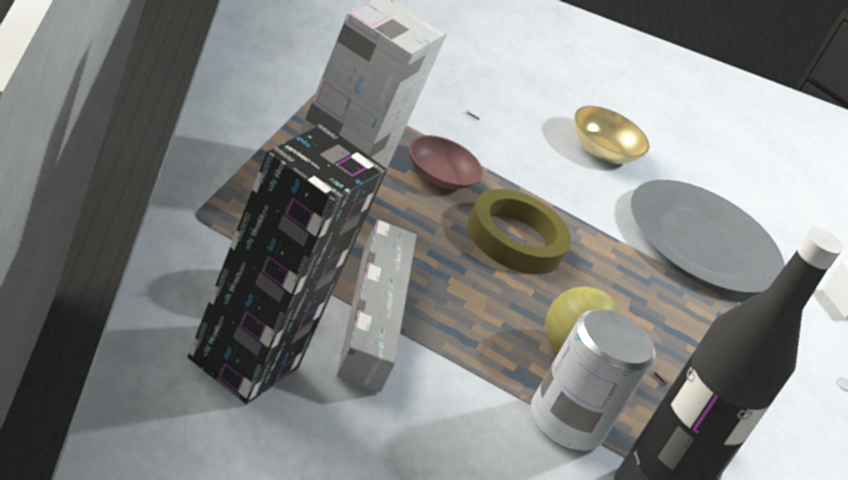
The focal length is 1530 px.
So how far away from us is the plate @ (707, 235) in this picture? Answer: 172 cm
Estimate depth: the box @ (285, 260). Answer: 117 cm
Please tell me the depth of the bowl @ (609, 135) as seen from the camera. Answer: 182 cm
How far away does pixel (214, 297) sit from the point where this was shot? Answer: 122 cm
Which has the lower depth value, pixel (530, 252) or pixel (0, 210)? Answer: pixel (0, 210)
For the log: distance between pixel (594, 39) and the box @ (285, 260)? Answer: 96 cm
